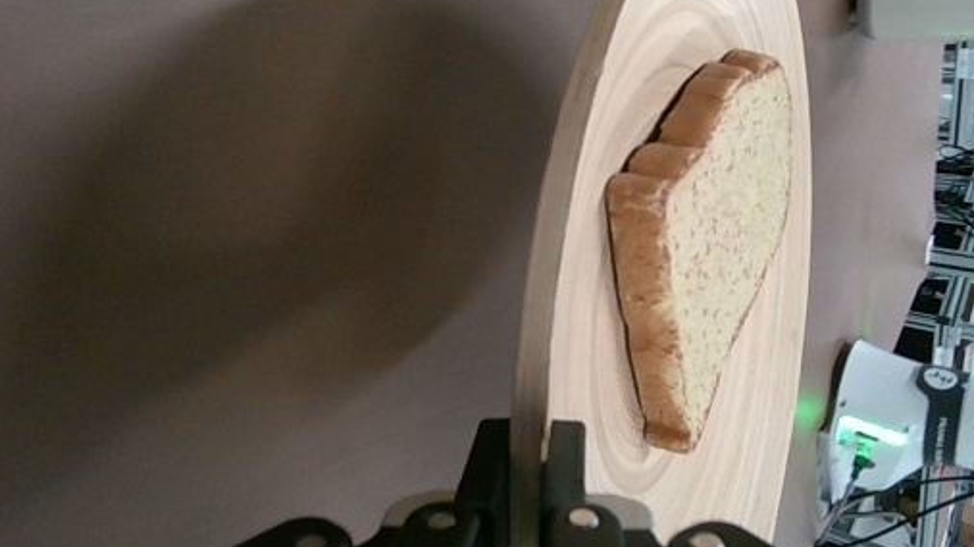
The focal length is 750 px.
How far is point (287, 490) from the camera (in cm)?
25.7
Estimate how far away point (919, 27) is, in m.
0.760
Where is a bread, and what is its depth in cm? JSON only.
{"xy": [695, 203], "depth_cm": 24.2}
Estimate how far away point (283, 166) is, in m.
0.240
